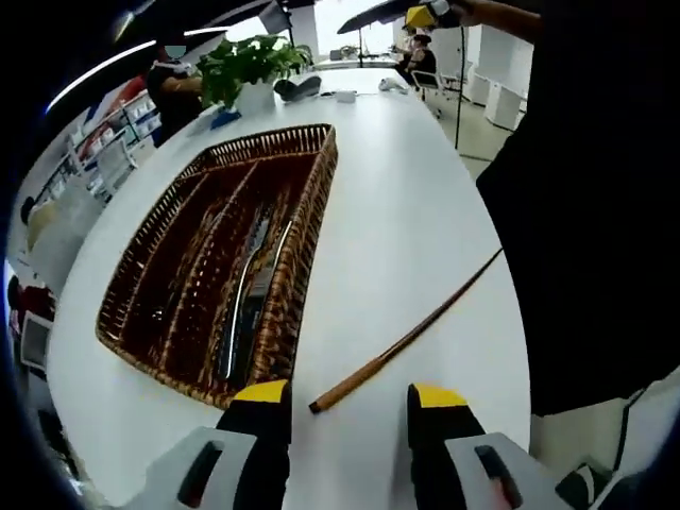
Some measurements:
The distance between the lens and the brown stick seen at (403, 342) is 15.6 cm.
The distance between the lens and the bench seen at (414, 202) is 24.1 cm.
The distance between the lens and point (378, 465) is 11.1 cm.
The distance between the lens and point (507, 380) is 13.3 cm.
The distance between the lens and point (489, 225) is 21.8 cm.
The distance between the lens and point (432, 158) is 29.6 cm.
